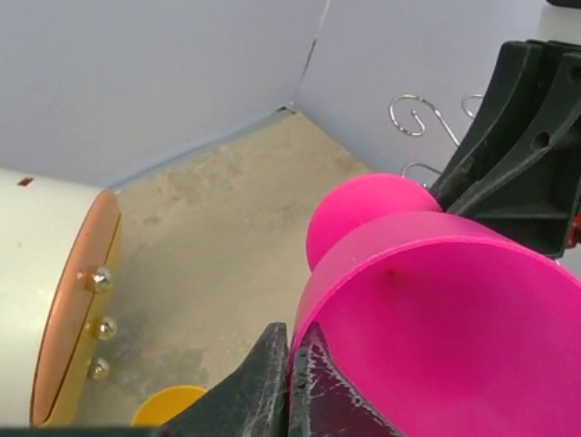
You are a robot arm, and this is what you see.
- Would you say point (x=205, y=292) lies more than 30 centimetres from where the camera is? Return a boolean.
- True
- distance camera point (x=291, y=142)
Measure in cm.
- 97.9 centimetres
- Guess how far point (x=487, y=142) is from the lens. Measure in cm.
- 27.5 centimetres
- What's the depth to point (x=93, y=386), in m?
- 0.592 metres
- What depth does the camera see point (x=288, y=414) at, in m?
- 0.092 metres
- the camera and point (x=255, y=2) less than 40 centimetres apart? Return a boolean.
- False
